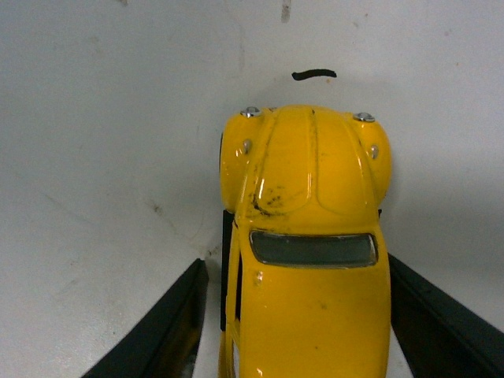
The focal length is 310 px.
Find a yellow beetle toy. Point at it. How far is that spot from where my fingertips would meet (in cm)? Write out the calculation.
Where the fingertips would meet: pixel (276, 263), depth ≈ 10.0 cm
Yellow beetle toy: pixel (307, 245), depth ≈ 7.7 cm
Ahead = object depth − fingertip depth = 7.7 − 10.0 = -2.3 cm
Right of the fingertips ≈ 0.6 cm
Down from the fingertips ≈ -1.0 cm
Straight-line distance = √(ahead² + right² + down²) = √((-2.3)² + 0.6² + (-1.0)²) = 2.6 cm
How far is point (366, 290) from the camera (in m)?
0.073
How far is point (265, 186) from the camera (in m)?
0.077
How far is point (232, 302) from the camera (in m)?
0.080
